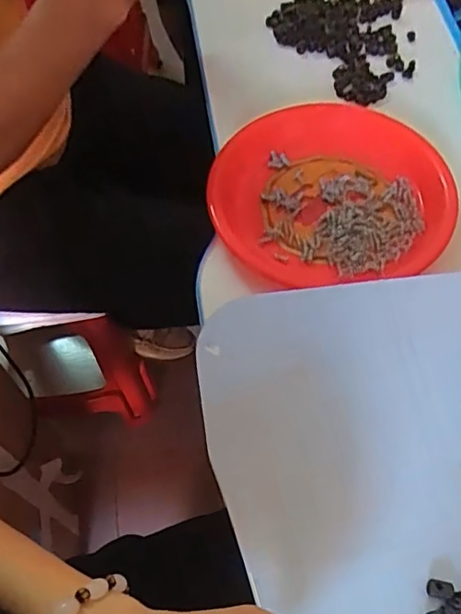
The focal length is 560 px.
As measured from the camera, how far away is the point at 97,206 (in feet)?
2.188

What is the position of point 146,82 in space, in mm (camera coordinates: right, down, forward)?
(-109, -270, 802)

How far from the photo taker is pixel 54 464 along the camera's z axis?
85.9 centimetres

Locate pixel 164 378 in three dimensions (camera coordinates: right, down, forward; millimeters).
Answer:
(-122, 144, 1013)

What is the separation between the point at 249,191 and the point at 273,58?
191 millimetres

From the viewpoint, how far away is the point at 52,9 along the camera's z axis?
49.9 cm

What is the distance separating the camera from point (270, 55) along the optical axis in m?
0.707

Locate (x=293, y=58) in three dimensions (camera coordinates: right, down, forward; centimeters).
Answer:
(7.0, -25.9, 69.8)

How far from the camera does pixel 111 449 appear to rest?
3.248 ft

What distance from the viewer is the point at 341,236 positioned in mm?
546

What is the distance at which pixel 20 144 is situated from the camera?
0.542 metres

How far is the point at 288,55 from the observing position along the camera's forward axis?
0.701m

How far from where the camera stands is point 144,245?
0.680 meters
